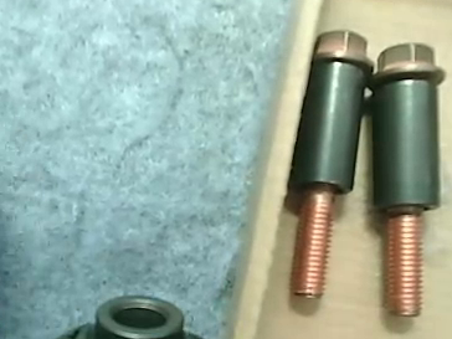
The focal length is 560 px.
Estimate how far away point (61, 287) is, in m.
0.173
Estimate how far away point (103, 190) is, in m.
0.175
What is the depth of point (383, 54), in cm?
15.8
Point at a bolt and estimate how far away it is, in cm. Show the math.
Location: (406, 179)
Edges: (408, 44), (408, 316)
Size in the image = 316 − 44 = 272 px
Actual size ≈ 7.5 cm
Distance from the camera = focal length × actual size ÷ size in the image = 560 × 7.5 ÷ 272 = 15.4 cm
